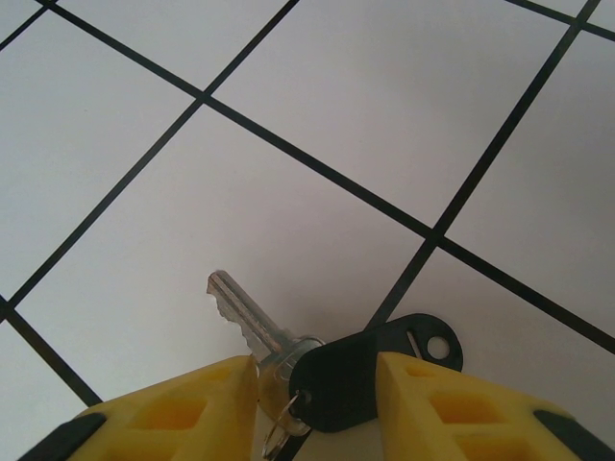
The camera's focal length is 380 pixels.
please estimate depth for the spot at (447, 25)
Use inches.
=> 5.7
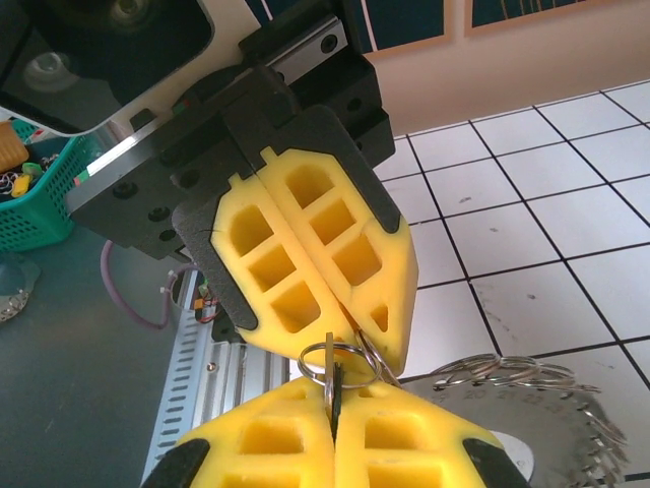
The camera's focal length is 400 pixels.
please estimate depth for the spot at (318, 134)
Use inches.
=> 4.3
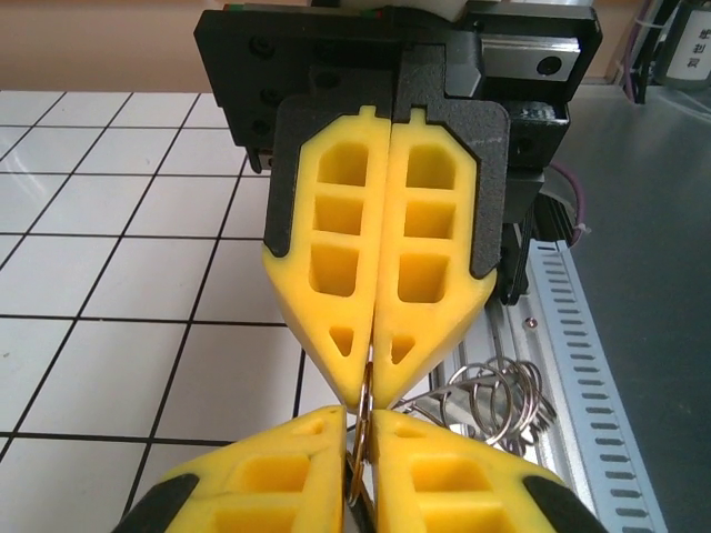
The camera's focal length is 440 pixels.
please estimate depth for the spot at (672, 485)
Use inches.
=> 11.2
